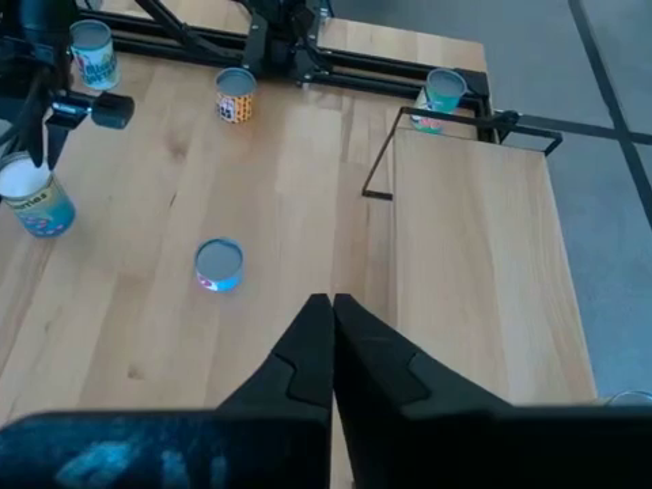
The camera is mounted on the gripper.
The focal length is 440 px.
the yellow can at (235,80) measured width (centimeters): 5
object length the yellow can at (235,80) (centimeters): 8
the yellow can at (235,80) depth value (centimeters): 69
